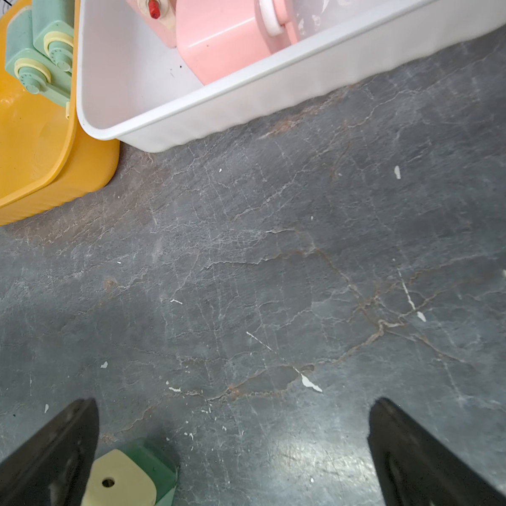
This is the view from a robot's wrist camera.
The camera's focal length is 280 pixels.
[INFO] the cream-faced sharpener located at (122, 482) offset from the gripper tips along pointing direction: 5 centimeters
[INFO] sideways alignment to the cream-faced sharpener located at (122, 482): 8 centimeters left
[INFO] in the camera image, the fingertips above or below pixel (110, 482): above
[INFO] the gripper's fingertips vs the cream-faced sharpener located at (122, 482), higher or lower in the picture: higher
